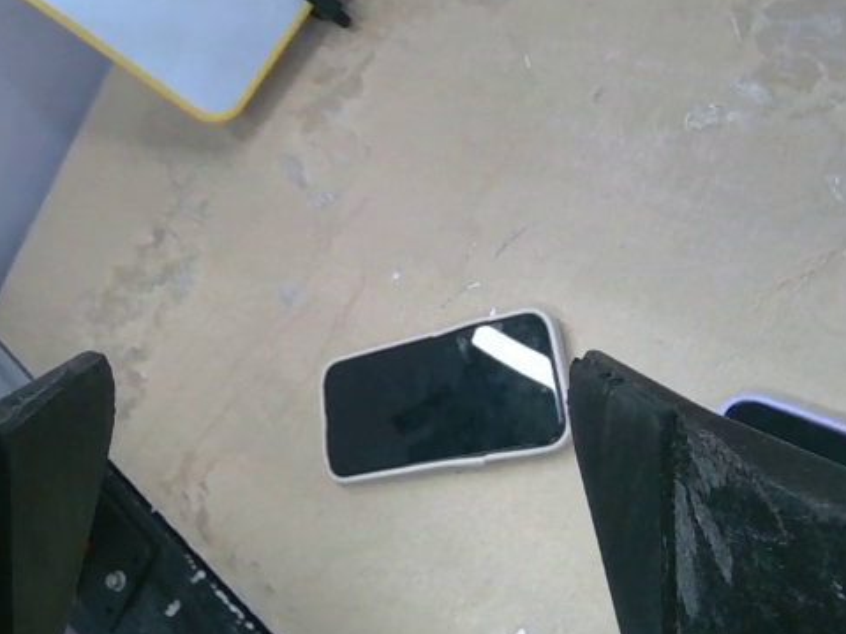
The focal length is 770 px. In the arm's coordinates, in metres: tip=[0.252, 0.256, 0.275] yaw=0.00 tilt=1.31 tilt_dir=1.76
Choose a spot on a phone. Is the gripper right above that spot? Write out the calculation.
Phone: at (441, 400)
Where the gripper would land: (679, 484)
Error right in the image ~ -0.115 m
Error up in the image ~ 0.052 m
Image right, in the arm's axes = (cos(yaw), sin(yaw)) = (cos(0.00), sin(0.00)) = (1.000, 0.000)
Image up, in the arm's axes = (-sin(yaw), cos(yaw)) = (0.000, 1.000)
Move = error right * image right + error up * image up = -0.115 * (1.000, 0.000) + 0.052 * (0.000, 1.000) = (-0.115, 0.052) m
Goal = tip + move = (0.252, 0.256) + (-0.115, 0.052) = (0.137, 0.308) m
Distance to move = sqrt((-0.115)**2 + 0.052**2) = 0.126 m
Lined up (within 0.02 m)? 0.126 >= 0.02, so no
